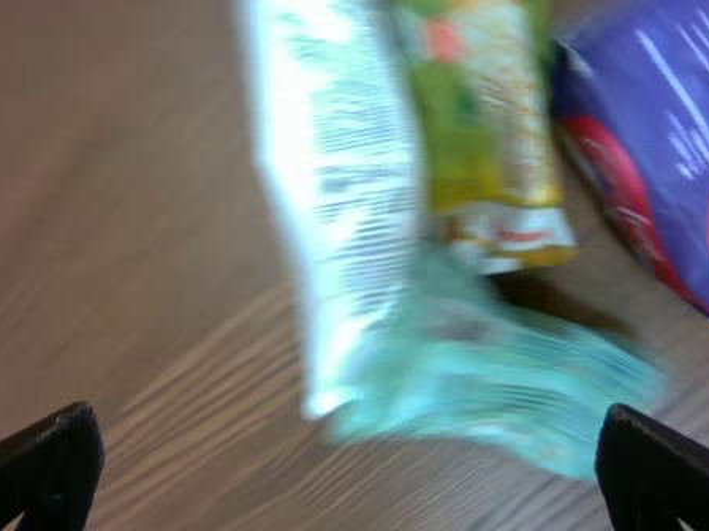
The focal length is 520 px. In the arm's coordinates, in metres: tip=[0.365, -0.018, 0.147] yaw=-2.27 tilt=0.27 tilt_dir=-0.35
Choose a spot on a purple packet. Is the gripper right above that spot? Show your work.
Purple packet: at (708, 82)
Going straight down, the gripper lands at: (376, 274)
Error right in the image ≈ 0.110 m
Error up in the image ≈ 0.074 m
Image right, in the arm's axes = (cos(yaw), sin(yaw)) = (cos(-2.27), sin(-2.27)) = (-0.644, -0.765)
Image up, in the arm's axes = (-sin(yaw), cos(yaw)) = (0.765, -0.644)
Move = error right * image right + error up * image up = 0.110 * (-0.644, -0.765) + 0.074 * (0.765, -0.644) = (-0.014, -0.132) m
Target = tip + move = (0.365, -0.018) + (-0.014, -0.132) = (0.351, -0.150) m
Distance to move = sqrt((-0.014)^2 + (-0.132)^2) = 0.133 m
Lined up (within 0.02 m)? 0.133 >= 0.02, so no
